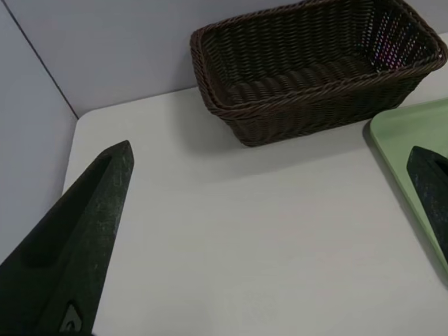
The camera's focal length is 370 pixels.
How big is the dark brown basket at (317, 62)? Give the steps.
Real size ~ 29.5 cm
Edges: (200, 92), (438, 36)
Apparent size = sqrt((438 - 200)**2 + (92 - 36)**2) = 244 px
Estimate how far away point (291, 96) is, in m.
0.421
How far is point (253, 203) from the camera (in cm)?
45.3
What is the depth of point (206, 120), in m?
0.567
